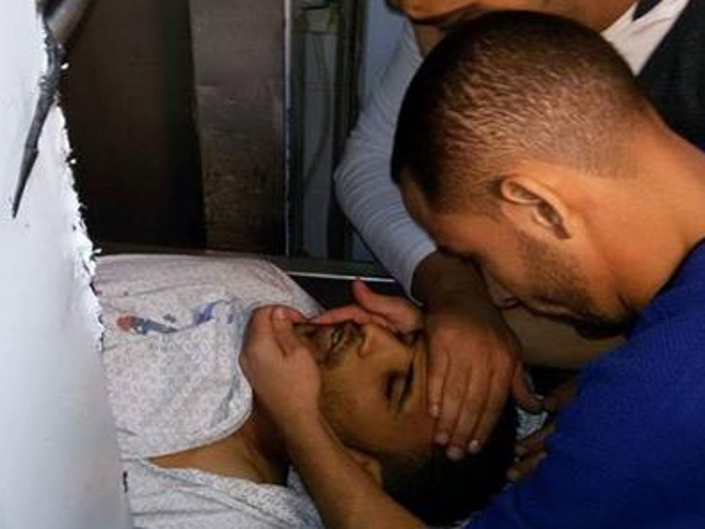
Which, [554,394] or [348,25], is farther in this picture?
[348,25]

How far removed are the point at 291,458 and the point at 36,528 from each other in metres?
0.57

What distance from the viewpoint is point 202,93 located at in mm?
1859

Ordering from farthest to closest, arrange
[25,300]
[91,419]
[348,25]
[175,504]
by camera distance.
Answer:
[348,25]
[175,504]
[91,419]
[25,300]

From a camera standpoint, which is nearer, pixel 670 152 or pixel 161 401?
pixel 670 152

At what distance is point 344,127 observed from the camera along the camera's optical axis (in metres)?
2.08

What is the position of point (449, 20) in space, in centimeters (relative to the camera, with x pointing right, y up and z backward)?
(10, 25, -108)

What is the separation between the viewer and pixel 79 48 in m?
1.47

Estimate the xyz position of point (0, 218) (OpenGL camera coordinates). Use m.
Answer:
(-0.18, 0.02, -0.54)

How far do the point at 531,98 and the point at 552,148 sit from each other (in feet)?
0.14

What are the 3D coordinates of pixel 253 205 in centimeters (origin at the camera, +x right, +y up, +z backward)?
(-19, 11, -204)

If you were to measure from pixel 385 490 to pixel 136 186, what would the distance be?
82cm

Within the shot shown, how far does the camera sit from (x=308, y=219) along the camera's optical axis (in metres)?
2.28

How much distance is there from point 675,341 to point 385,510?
41 cm

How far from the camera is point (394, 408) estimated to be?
1271 mm

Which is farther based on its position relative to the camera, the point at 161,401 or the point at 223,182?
the point at 223,182

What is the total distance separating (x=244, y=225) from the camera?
6.84ft

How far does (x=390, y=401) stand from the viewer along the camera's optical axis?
1277 millimetres

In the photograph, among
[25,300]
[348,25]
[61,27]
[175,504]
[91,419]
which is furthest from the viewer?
[348,25]

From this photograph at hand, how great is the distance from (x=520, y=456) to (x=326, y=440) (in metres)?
0.32

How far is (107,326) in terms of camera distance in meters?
1.28

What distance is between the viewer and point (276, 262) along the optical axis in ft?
6.08

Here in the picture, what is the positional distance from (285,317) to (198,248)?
867 millimetres
